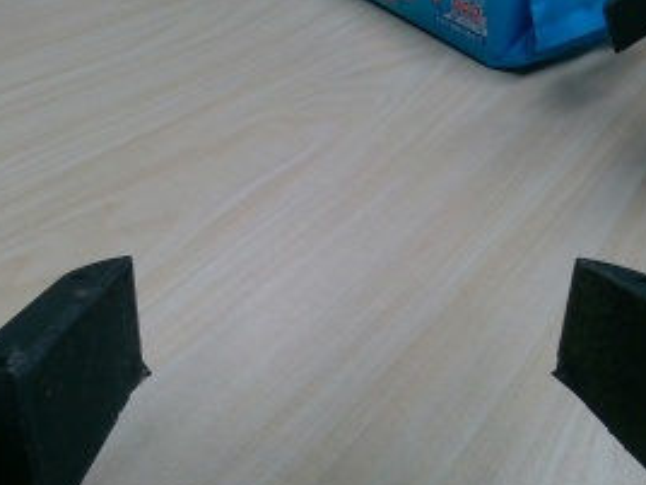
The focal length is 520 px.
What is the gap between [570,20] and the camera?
28.6cm

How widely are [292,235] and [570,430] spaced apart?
108 millimetres

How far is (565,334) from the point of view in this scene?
9.9 centimetres

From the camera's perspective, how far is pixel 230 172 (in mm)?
218

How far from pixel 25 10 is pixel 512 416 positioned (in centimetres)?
35.1

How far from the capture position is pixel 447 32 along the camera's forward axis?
30.7 cm

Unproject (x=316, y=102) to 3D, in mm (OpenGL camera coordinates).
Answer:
(-3, 70, -261)

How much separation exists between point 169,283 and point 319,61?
173 millimetres

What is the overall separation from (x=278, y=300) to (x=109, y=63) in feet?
0.609

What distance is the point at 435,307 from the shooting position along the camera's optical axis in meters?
0.175

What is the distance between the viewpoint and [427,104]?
10.51 inches

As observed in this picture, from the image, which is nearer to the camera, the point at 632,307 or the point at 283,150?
the point at 632,307

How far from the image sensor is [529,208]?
0.706 feet

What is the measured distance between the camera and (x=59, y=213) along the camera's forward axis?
7.64 inches

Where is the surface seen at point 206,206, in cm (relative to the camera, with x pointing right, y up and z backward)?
(-4.6, 1.4, -20.3)

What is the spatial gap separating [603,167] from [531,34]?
0.087m

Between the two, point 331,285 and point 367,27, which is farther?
point 367,27

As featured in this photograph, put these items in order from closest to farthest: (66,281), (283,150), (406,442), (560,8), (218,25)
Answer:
1. (66,281)
2. (406,442)
3. (283,150)
4. (560,8)
5. (218,25)

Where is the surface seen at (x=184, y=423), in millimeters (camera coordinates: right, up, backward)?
(-38, -49, -140)

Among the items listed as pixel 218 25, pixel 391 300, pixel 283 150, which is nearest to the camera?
pixel 391 300

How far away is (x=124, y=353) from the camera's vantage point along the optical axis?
88 mm

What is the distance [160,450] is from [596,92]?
279mm

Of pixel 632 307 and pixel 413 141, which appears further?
pixel 413 141
